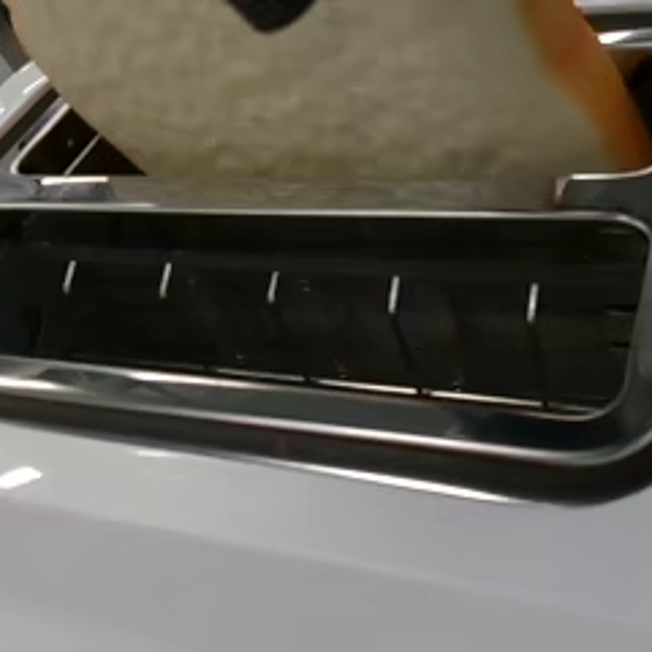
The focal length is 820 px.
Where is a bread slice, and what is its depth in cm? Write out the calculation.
Position in the image: (338, 93)
Edge pixels: (71, 104), (634, 104)
Span in pixels = 634 - 71 = 563 px
Real span ~ 10.1 cm
Depth = focal length * real span / span in pixels = 820 * 10.1 / 563 = 14.7 cm
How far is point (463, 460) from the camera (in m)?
0.099
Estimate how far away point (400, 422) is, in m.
0.105
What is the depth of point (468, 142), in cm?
13.7
